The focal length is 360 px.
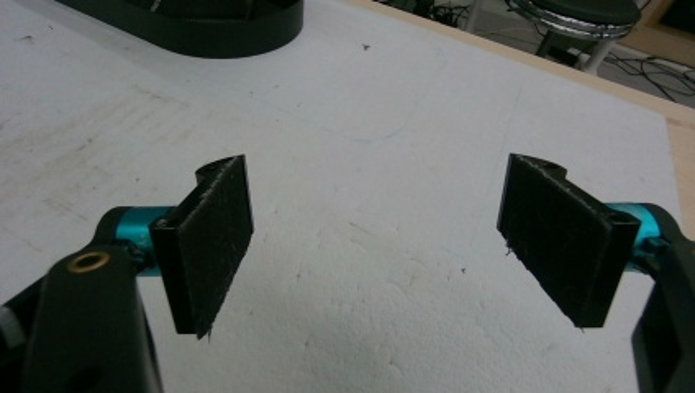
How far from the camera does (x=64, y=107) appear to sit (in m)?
0.234

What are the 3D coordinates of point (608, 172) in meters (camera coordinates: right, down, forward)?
(0.188, -0.017, 0.254)

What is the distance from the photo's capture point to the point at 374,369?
152mm

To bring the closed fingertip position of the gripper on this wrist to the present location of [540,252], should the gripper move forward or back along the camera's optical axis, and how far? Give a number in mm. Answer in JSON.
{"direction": "back", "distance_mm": 21}

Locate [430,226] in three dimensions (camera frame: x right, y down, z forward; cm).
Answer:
(4.8, 1.8, 20.5)

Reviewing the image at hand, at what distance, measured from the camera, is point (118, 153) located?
21.3cm

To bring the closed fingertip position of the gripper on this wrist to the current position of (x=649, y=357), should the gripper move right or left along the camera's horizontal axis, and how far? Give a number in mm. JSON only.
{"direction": "right", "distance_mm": 47}

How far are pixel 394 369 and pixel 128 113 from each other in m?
0.227

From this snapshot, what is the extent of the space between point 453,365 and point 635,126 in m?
0.275

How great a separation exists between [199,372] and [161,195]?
99 millimetres

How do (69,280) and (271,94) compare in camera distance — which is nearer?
(69,280)

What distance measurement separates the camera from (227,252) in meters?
0.090

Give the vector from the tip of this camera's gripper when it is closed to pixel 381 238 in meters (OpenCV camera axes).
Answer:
(0.010, 0.017, 0.084)

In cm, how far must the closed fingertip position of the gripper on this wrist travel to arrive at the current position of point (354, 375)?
7.9

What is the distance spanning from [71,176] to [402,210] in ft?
0.620

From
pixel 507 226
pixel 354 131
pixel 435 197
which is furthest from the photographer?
pixel 354 131

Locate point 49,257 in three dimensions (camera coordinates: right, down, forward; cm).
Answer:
(-14.0, 2.9, 16.7)

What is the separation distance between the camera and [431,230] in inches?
8.01

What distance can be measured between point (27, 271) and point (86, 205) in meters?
0.040

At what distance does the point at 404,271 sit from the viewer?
18.5 centimetres

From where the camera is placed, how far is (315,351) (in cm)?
15.4

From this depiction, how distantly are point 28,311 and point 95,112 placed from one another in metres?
0.216

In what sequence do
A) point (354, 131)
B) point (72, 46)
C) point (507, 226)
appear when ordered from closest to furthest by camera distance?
point (507, 226), point (354, 131), point (72, 46)

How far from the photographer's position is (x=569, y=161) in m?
0.258

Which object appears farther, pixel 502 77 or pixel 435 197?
pixel 502 77

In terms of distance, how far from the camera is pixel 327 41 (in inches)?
13.11

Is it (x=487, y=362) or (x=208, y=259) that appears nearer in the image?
(x=208, y=259)
